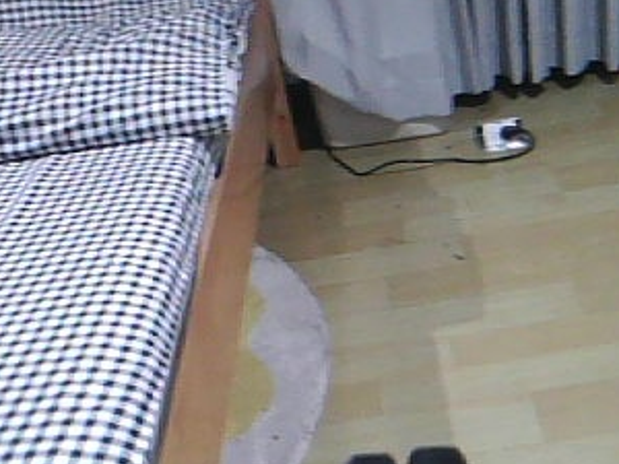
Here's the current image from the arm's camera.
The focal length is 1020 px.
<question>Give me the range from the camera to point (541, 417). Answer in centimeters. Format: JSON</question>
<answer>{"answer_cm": 154.8}</answer>
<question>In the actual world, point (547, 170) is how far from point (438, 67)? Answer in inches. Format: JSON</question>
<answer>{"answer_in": 15.9}</answer>
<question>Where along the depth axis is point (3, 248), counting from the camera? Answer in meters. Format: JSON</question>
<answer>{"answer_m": 1.283}</answer>
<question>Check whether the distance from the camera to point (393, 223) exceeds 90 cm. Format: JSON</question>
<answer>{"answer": true}</answer>
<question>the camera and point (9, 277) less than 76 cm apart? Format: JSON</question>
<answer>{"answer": false}</answer>
